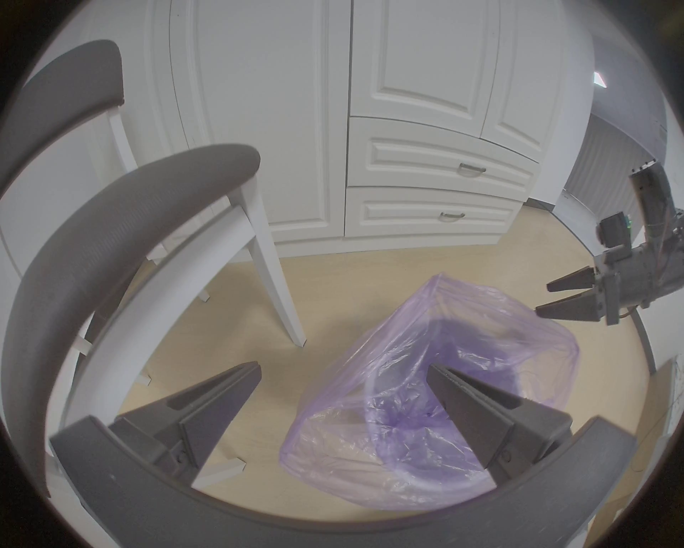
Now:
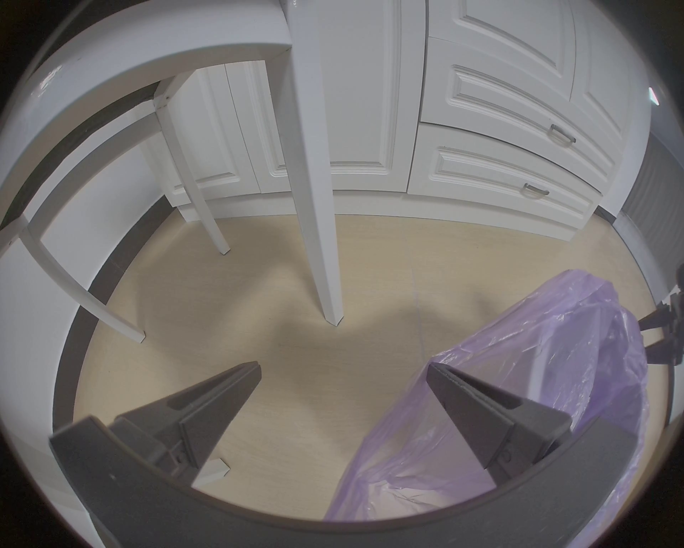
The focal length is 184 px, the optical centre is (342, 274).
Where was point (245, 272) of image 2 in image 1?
[227, 315]
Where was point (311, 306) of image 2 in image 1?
[282, 335]
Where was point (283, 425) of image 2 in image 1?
[277, 421]
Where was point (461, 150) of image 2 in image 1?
[382, 200]
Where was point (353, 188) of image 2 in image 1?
[303, 238]
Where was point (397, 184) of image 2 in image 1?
[335, 231]
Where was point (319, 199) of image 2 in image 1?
[279, 288]
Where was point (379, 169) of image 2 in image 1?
[320, 223]
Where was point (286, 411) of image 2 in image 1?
[278, 411]
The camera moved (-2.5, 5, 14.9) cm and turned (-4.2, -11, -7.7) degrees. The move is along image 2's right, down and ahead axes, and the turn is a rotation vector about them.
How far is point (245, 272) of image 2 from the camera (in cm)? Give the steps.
In image 1: (227, 315)
Lens distortion: too large to triangulate
Estimated depth ≈ 42.0 cm
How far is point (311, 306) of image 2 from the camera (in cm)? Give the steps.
In image 1: (282, 335)
Lens distortion: small
Without the rotation = (282, 335) rotated by (4.2, 11, 7.7) degrees = (314, 312)
Parallax in y = 312 − 306 = 6 px, too small to triangulate
Estimated depth ≈ 35.9 cm
